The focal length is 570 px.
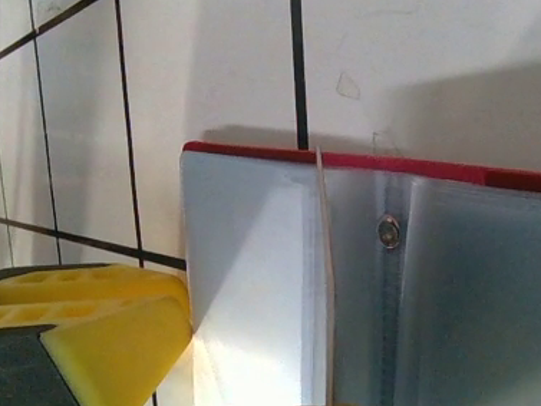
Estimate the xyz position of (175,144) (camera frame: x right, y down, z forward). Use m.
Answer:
(-0.031, -0.019, 0.190)

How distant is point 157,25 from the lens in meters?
0.191

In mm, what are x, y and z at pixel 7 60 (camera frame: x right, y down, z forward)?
(-148, -80, 334)

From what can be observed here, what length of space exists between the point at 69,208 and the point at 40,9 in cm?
9.5

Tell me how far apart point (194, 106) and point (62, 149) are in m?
0.126

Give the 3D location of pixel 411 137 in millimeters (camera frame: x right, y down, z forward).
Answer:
(28, -13, 113)

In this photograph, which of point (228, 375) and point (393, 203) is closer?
point (393, 203)

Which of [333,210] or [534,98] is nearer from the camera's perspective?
[534,98]

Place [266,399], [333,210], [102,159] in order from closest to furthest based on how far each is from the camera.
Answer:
[333,210] → [266,399] → [102,159]

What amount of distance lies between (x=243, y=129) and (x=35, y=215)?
21.3 centimetres

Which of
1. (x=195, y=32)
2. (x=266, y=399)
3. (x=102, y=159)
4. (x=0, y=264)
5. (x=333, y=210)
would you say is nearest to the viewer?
(x=333, y=210)

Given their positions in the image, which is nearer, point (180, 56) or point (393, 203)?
point (393, 203)

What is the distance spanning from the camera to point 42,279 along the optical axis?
0.191 meters

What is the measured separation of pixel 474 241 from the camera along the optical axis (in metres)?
0.097

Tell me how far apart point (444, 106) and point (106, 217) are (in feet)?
0.570

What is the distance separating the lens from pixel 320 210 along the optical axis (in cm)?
11.7

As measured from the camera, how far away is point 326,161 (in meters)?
0.129

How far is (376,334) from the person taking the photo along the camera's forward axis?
0.114 metres

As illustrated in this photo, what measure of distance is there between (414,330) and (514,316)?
0.070 feet

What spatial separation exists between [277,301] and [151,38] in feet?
0.353

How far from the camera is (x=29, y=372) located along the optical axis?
143 mm

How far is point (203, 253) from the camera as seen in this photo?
0.524 feet

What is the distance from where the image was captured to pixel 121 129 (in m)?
0.223
